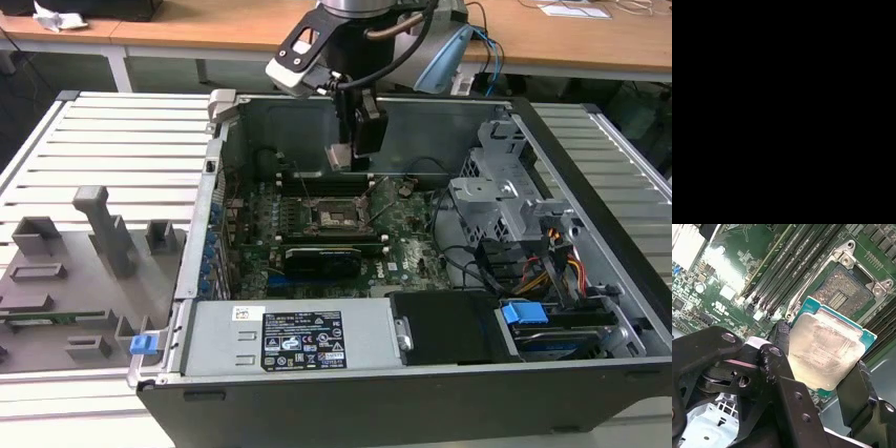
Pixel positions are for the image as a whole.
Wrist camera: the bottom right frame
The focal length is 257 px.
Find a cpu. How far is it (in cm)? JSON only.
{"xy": [825, 349], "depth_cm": 14.3}
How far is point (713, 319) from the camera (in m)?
0.288
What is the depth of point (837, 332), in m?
0.137
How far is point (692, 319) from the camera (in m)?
0.288
